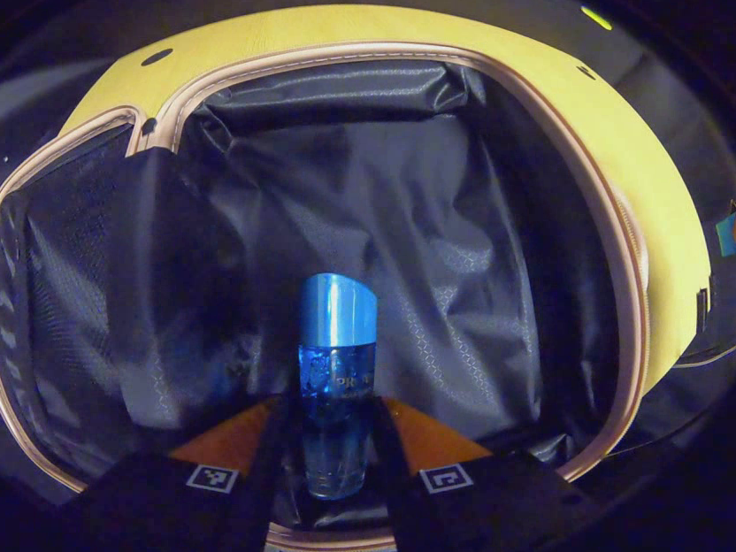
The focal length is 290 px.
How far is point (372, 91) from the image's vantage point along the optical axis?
15.1 centimetres

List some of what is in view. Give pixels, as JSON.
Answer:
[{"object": "open suitcase", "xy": [587, 182]}]

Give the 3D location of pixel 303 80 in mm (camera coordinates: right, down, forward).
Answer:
(-36, -142, 138)

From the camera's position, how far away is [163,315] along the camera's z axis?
3.85 inches

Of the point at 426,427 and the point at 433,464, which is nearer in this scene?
the point at 433,464

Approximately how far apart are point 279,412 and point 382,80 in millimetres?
232

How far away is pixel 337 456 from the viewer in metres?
0.109

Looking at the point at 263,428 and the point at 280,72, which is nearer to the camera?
the point at 263,428

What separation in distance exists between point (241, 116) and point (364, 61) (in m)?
0.093

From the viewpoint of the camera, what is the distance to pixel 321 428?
0.367ft

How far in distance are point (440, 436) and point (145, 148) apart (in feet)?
0.704

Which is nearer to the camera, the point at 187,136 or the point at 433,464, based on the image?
the point at 433,464

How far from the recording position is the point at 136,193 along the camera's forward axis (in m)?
0.096

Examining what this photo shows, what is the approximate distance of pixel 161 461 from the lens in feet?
0.175

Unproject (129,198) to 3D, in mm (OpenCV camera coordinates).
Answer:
(-109, -42, 94)

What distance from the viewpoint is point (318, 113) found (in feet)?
0.520

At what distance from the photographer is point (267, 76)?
13.0cm

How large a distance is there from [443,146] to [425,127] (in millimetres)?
21
